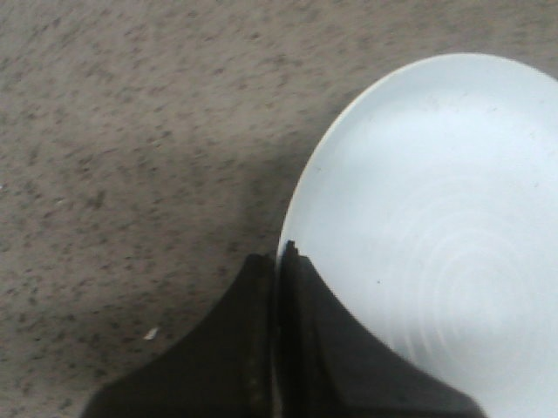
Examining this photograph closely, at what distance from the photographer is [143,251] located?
0.168 metres

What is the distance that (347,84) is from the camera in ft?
0.660

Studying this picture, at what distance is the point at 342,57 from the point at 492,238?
0.345 feet

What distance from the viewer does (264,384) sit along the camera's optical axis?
6.5 cm

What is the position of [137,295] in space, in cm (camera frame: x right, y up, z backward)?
(-5.4, -4.0, -16.4)

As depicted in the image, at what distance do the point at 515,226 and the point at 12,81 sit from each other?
0.723ft

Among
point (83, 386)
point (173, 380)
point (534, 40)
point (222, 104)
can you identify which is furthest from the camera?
point (534, 40)

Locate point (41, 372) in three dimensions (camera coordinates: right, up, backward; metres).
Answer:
(-0.084, -0.065, -0.152)

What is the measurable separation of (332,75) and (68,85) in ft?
0.382

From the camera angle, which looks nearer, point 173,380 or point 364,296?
point 173,380

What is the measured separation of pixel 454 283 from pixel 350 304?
0.148 ft

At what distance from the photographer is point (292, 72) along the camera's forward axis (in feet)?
0.653

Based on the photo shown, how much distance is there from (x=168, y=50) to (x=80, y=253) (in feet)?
0.315

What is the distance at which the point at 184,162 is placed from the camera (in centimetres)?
18.0

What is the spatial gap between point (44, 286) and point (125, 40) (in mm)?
109

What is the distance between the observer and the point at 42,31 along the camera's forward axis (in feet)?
0.618

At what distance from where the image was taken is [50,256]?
0.163 metres

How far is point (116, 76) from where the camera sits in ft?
0.616

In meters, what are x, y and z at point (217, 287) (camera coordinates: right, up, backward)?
(-0.025, -0.039, -0.169)

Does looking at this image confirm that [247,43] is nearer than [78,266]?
No

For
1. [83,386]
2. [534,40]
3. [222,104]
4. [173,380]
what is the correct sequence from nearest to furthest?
[173,380] → [83,386] → [222,104] → [534,40]

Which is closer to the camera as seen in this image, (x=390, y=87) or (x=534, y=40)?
(x=390, y=87)

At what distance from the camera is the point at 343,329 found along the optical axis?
81mm
